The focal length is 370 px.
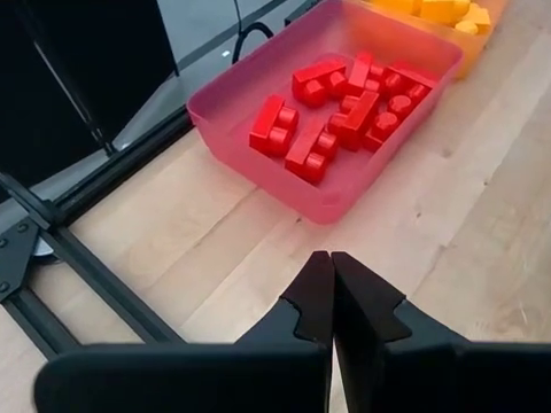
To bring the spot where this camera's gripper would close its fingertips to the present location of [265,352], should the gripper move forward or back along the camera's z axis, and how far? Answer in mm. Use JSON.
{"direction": "back", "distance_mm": 74}

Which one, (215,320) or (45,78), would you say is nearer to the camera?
(215,320)

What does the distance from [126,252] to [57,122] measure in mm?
1275

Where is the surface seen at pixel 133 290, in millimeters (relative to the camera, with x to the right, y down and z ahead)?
(-128, 77, 342)

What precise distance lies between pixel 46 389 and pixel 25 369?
34.8 cm

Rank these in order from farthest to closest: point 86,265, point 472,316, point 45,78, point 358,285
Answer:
point 45,78 > point 86,265 > point 472,316 > point 358,285

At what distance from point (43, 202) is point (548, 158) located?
0.523 metres

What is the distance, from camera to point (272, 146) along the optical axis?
1.308 feet

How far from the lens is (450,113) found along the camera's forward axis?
0.438 metres

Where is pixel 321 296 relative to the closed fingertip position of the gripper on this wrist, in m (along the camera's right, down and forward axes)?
(-0.006, -0.002, -0.033)

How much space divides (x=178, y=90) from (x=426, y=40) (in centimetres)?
163.1

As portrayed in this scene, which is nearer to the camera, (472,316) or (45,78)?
(472,316)

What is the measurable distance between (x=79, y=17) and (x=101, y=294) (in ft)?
4.302

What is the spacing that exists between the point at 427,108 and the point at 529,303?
0.719 ft

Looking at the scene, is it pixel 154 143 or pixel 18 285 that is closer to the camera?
pixel 18 285

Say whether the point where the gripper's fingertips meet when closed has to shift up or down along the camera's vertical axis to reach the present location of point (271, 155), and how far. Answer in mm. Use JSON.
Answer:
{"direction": "up", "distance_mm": 76}

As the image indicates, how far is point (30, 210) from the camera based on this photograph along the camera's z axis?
1.170 ft

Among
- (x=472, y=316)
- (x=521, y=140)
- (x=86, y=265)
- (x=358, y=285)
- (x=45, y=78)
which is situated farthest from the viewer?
(x=45, y=78)

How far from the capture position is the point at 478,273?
1.073ft

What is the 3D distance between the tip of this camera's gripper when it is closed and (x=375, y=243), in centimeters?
25.6

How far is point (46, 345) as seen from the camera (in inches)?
12.01

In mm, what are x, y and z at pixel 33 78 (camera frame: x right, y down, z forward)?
(-791, -420, 1252)

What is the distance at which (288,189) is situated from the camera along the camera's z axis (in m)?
0.353

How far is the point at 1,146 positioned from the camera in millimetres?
1325

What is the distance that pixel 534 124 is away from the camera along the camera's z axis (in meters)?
0.420

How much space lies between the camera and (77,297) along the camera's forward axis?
0.340 metres

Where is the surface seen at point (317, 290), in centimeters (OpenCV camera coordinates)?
(0.9, 1.8, 7.9)
